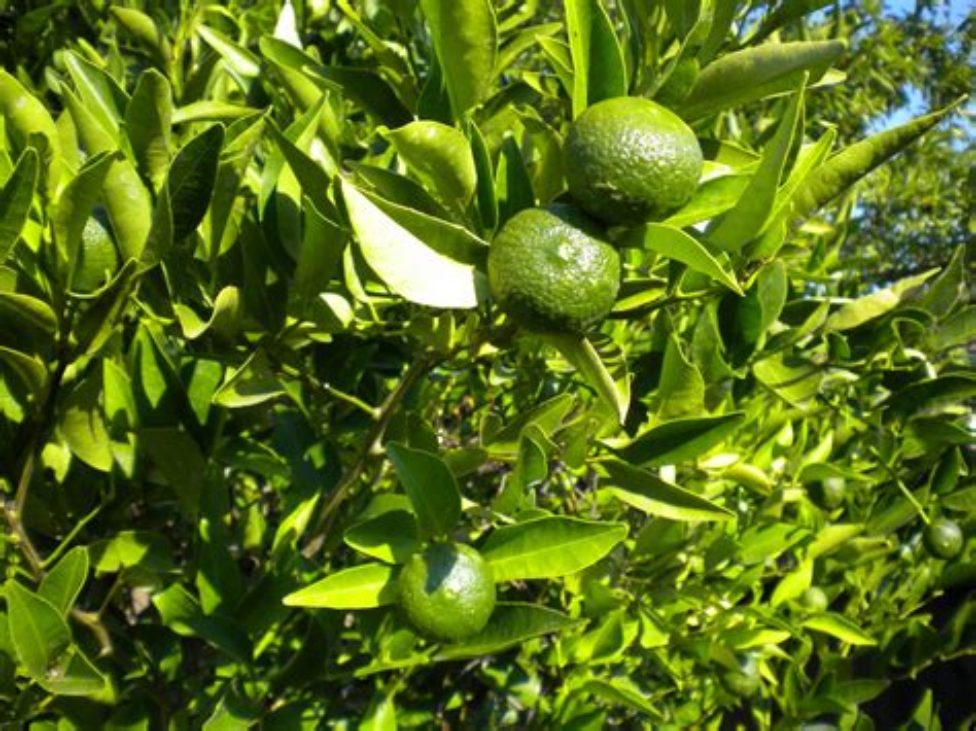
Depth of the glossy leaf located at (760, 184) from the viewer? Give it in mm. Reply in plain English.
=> The glossy leaf located at (760, 184) sits 588mm from the camera.
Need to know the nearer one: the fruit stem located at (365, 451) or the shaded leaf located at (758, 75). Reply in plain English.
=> The fruit stem located at (365, 451) and the shaded leaf located at (758, 75) differ in depth, and the closer of them is the shaded leaf.
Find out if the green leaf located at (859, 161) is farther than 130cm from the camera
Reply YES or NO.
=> NO
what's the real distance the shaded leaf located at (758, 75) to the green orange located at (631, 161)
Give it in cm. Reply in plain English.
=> The distance from the shaded leaf located at (758, 75) to the green orange located at (631, 161) is 9.2cm.
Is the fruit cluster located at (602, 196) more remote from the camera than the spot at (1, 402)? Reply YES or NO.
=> NO
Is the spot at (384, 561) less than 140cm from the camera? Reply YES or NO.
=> YES
